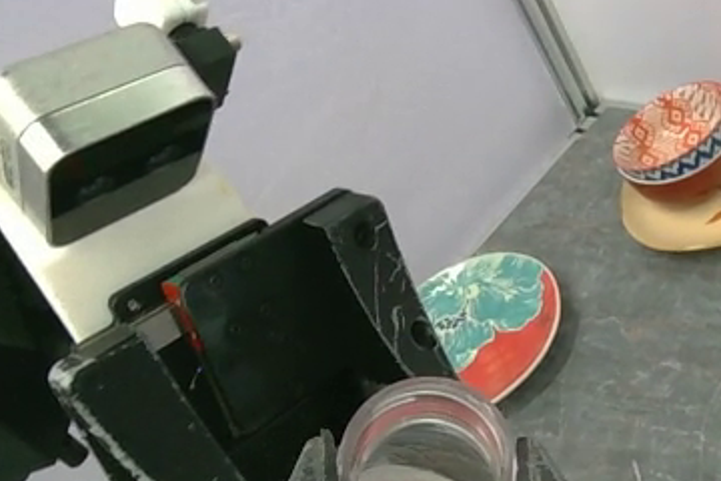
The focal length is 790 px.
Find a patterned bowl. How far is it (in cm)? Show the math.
Position in the image: (663, 135)
Opposite edges: (623, 175), (715, 83)
Apparent span = √((715 − 623)² + (175 − 83)²) = 130 px
Actual span ≈ 12.0 cm
Depth = focal length × actual span / apparent span = 790 × 12.0 / 130 = 72.9 cm
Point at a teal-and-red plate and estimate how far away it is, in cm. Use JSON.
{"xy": [489, 305], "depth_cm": 83.3}
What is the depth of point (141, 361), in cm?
18.1
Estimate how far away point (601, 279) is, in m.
0.786
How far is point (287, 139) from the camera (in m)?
0.819
